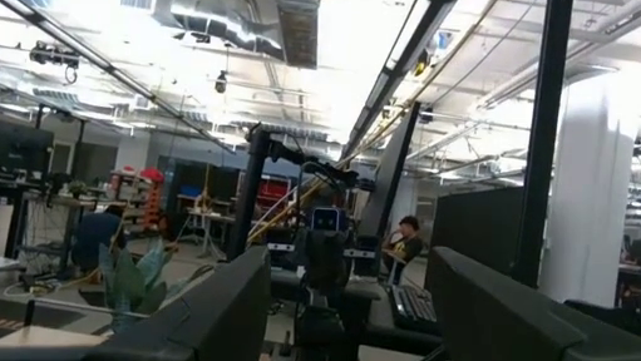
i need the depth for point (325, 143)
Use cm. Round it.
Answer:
roughly 492 centimetres
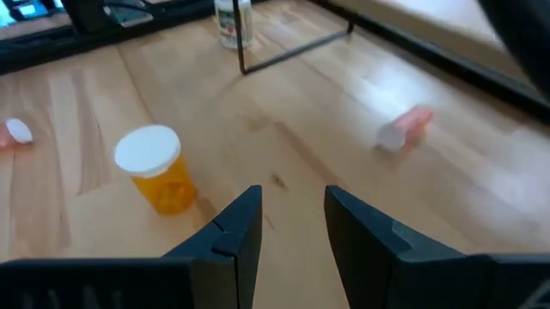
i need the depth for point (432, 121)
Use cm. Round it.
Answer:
roughly 30 centimetres
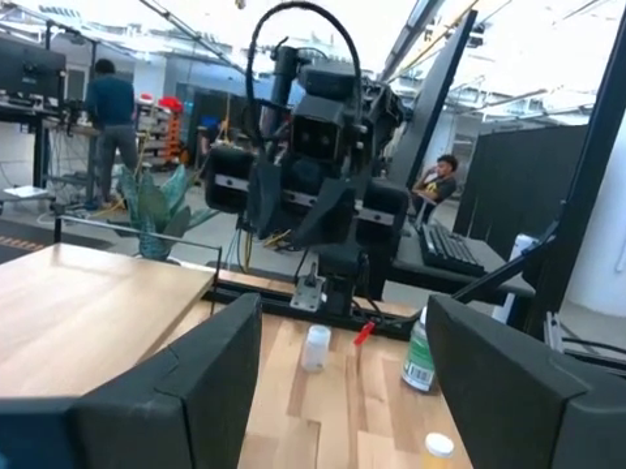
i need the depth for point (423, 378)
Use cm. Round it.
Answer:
roughly 60 centimetres
